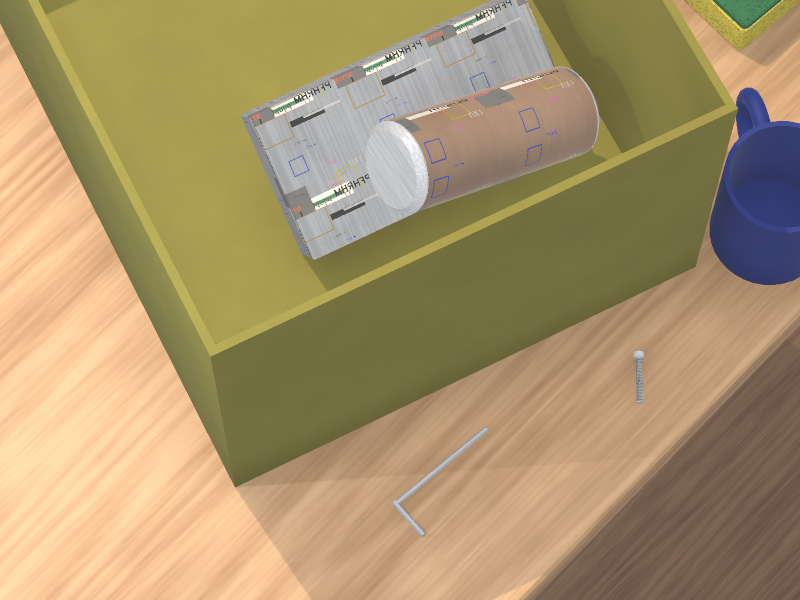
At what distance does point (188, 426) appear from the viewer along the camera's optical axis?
62.91 inches

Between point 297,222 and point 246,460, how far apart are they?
0.469 ft

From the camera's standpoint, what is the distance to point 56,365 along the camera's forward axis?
5.286 feet

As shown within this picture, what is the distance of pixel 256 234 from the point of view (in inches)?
64.46

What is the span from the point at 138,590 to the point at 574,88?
1.229 ft

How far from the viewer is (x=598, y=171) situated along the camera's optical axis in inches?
55.72

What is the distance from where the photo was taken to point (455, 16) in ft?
5.540

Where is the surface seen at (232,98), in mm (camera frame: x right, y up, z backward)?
(-101, 121, -1669)

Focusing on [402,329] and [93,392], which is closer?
[402,329]

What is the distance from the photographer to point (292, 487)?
62.39 inches

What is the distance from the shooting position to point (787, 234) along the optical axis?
5.106 ft

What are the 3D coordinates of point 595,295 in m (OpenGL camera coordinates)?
(0.112, 0.003, -1.590)

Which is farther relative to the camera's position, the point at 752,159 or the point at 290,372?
the point at 752,159

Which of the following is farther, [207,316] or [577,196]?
[207,316]

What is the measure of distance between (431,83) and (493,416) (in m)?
0.195

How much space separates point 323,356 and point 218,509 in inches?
6.41

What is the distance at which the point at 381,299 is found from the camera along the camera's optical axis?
4.674ft
